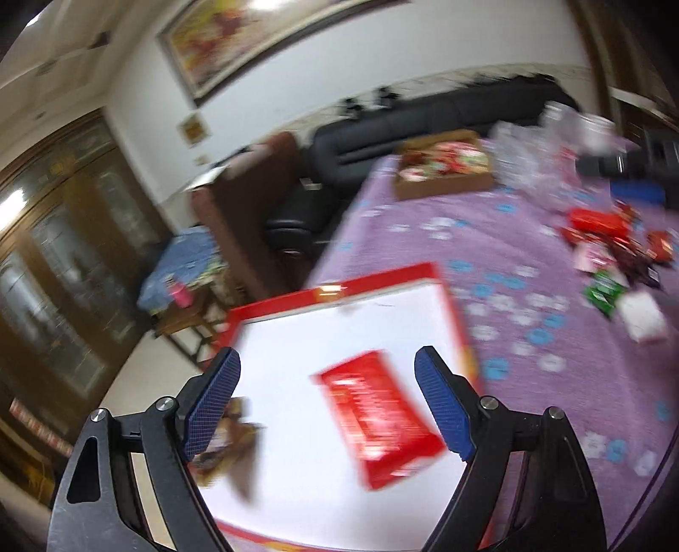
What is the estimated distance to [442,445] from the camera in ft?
0.462

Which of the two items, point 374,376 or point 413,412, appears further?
point 374,376

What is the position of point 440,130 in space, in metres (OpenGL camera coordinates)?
(0.636, 0.826, -1.191)

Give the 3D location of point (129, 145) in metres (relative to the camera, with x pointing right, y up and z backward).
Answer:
(-2.384, 1.614, -2.183)

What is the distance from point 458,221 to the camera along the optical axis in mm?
351

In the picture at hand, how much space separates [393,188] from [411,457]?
0.433 meters

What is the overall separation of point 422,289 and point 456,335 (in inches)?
3.59

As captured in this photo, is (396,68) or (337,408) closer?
(337,408)

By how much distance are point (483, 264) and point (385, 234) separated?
16.5 centimetres

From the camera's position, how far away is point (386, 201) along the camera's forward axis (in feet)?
1.569

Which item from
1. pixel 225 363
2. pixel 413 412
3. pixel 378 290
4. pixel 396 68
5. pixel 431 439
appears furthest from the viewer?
pixel 396 68

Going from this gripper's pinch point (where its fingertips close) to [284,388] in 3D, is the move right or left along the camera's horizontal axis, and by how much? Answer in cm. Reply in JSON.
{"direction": "left", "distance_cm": 4.3}

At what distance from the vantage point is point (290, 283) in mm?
1601

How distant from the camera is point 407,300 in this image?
0.270m

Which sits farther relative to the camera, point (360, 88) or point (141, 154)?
point (141, 154)

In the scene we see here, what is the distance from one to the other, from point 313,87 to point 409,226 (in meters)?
1.647

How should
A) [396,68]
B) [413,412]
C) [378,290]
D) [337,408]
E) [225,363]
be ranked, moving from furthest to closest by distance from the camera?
[396,68] > [378,290] > [337,408] > [413,412] > [225,363]

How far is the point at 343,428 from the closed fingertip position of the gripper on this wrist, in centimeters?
8.9

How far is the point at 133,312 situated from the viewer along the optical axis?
2314 mm

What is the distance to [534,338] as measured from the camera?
0.179m

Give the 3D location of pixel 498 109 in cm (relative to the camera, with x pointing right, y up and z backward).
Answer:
(96.5, 94.4, -99.7)

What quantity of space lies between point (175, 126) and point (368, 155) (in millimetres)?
1957

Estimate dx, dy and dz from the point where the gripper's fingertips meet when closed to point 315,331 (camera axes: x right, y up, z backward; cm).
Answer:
(-1.2, -2.5, -16.0)

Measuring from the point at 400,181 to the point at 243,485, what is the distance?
0.565 meters

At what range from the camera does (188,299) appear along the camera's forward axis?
3.838ft

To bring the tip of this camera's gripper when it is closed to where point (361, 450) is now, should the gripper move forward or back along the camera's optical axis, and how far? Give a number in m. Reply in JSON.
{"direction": "forward", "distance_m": 0.022}

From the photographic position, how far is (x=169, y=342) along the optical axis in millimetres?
1204
